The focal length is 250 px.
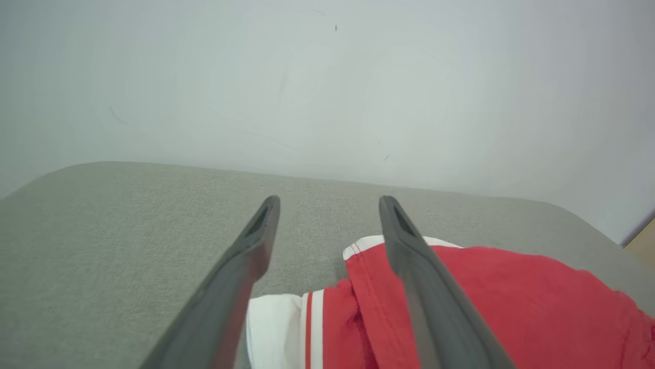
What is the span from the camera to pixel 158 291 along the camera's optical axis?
8.06 inches

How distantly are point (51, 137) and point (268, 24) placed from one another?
0.471 meters

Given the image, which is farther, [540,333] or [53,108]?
[53,108]

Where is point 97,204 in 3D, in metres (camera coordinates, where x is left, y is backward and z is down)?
(0.267, -0.279, 0.010)

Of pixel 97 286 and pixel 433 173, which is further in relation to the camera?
pixel 433 173

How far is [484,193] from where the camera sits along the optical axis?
2.263 feet

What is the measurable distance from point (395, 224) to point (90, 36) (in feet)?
1.902

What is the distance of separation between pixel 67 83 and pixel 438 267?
0.638 m

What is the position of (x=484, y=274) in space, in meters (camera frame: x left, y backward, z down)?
(-0.133, -0.204, 0.066)

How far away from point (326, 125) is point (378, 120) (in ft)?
0.373

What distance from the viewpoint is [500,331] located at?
177mm

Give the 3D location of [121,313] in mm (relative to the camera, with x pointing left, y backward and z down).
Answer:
(159, -185, 92)

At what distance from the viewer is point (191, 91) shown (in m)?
0.454

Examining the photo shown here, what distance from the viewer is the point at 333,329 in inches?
6.63

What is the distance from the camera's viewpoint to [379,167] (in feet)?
1.960

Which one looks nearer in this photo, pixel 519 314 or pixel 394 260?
pixel 394 260

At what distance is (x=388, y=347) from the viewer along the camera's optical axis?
163 mm

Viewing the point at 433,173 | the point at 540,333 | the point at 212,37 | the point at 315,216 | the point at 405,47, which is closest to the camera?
the point at 540,333

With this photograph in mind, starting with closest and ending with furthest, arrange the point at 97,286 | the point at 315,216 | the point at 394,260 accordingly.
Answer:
the point at 394,260 → the point at 97,286 → the point at 315,216

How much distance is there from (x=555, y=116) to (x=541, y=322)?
661 mm

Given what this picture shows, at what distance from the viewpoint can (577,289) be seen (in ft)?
0.611

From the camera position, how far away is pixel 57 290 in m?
0.189

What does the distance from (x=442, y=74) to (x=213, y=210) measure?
507 mm
